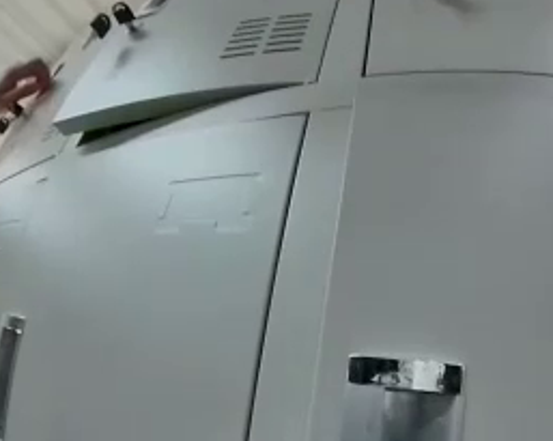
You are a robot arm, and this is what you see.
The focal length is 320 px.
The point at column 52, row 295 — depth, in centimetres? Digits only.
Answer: 20.8
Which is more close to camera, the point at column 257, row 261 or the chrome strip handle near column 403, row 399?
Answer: chrome strip handle near column 403, row 399
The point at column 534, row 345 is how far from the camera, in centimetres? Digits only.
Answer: 9.4
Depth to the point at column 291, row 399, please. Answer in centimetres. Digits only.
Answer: 12.2
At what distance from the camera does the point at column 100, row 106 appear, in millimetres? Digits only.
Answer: 297
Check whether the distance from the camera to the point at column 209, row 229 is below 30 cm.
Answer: Yep.
